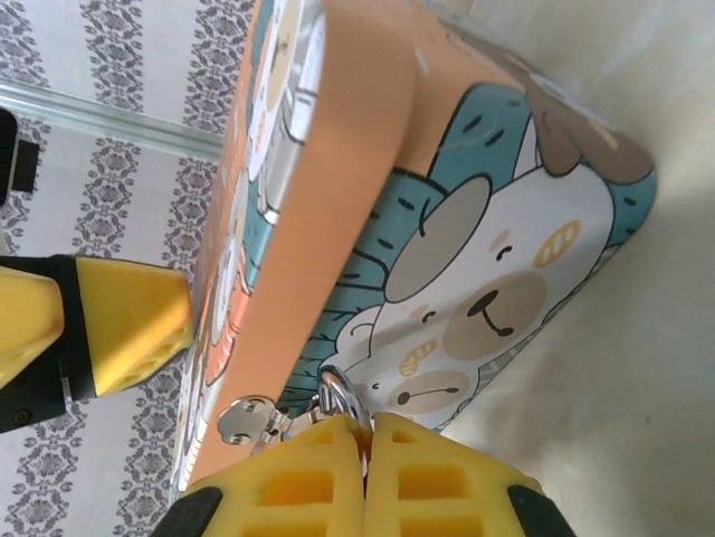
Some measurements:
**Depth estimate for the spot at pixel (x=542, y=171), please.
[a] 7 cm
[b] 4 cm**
[a]

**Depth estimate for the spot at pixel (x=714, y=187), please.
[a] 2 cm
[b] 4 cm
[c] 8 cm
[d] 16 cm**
[c]

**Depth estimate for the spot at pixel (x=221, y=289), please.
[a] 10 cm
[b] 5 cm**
[a]

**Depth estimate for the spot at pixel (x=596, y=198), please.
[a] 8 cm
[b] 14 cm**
[a]

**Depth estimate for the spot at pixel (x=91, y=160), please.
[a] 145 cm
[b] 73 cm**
[b]

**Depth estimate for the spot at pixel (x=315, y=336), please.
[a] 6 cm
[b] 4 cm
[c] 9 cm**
[c]

